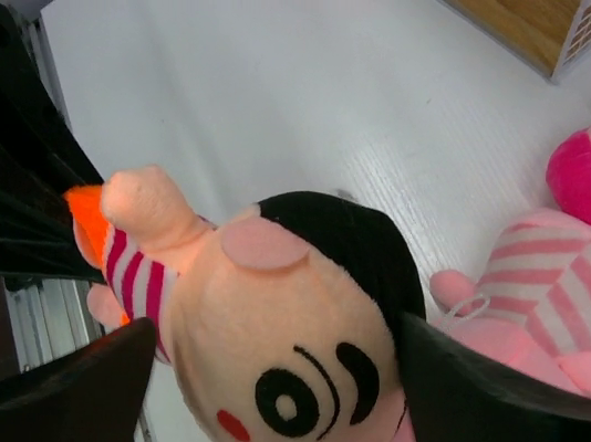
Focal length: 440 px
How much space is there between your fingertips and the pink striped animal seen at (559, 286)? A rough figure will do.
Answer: 18 centimeters.
